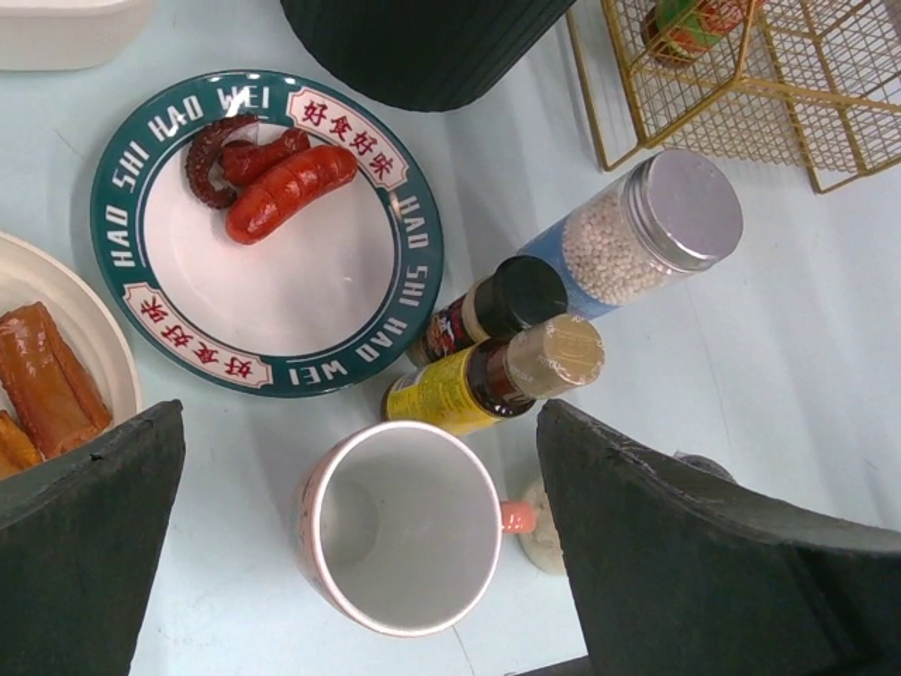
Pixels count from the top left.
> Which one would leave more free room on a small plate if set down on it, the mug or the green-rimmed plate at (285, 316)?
The mug.
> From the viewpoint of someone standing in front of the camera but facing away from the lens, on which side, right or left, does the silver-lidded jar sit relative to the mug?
Right.
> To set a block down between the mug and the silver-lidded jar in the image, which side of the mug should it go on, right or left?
Right.
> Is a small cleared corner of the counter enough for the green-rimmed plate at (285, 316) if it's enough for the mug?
No.
